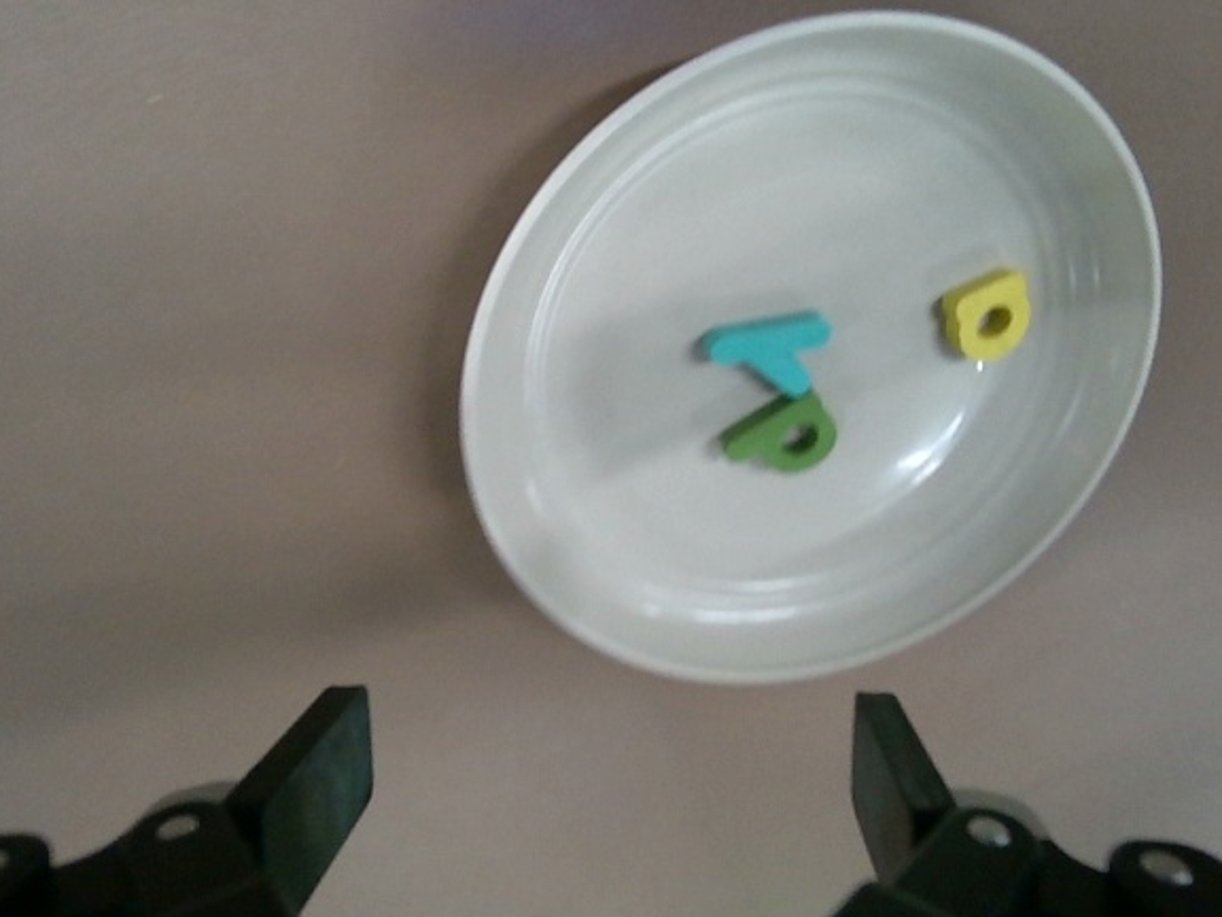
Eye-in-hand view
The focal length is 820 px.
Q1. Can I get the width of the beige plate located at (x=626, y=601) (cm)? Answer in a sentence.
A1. The breadth of the beige plate located at (x=626, y=601) is about 19.4cm.

